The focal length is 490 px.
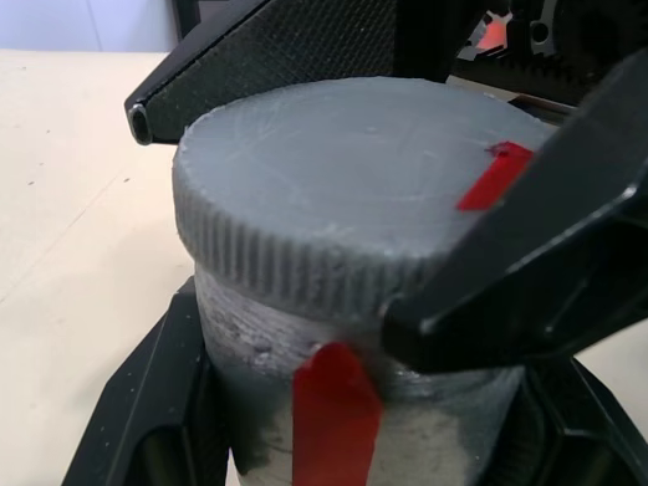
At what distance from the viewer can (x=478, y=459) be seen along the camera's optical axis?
0.066 m

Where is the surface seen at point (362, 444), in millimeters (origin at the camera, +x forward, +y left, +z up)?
(58, -5, -24)

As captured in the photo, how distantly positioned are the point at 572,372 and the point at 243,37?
0.066m

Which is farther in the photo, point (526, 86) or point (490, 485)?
point (526, 86)

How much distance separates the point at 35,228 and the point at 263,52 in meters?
0.353

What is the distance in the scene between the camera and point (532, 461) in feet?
0.204

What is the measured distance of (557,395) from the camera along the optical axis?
62mm

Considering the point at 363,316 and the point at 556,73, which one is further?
the point at 556,73

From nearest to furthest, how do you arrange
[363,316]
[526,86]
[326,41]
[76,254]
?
[363,316], [326,41], [526,86], [76,254]

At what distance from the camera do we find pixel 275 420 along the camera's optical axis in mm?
61

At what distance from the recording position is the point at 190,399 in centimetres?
5.9

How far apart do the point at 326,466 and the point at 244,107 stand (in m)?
0.048

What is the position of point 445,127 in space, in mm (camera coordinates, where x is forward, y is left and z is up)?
(66, -16, 15)

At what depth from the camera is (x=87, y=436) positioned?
0.056 meters

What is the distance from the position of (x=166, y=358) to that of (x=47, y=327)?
25.8cm

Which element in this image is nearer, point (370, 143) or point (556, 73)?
point (370, 143)

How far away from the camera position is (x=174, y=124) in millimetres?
75

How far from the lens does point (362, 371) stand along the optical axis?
5.4cm

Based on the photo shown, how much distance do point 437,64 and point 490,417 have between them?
0.069 metres

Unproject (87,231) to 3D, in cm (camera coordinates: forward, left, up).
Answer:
(35.3, 17.4, 0.8)

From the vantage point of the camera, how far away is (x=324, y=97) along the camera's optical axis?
0.229ft

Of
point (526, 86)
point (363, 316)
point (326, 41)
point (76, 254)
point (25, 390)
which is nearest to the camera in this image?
point (363, 316)
